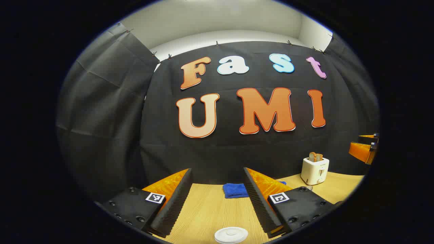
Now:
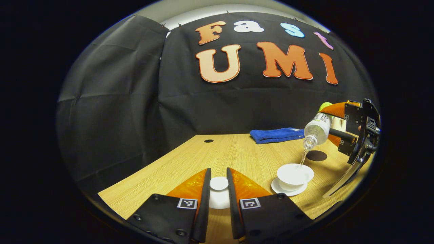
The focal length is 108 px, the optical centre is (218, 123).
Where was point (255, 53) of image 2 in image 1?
[234, 103]
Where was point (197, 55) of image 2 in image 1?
[177, 103]
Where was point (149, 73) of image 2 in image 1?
[132, 117]
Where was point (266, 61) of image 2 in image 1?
[244, 115]
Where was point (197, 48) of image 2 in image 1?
[179, 94]
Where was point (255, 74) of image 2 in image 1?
[232, 129]
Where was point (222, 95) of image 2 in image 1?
[197, 149]
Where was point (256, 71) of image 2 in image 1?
[233, 126]
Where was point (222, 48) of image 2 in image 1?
[201, 98]
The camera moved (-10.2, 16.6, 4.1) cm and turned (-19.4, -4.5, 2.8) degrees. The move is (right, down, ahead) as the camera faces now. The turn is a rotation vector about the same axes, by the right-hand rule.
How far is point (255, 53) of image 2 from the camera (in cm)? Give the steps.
In image 1: (234, 103)
Lens distortion: too large to triangulate
Estimated depth ≈ 53.5 cm
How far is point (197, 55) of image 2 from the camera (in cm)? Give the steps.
In image 1: (177, 103)
Lens distortion: too large to triangulate
Estimated depth ≈ 62.3 cm
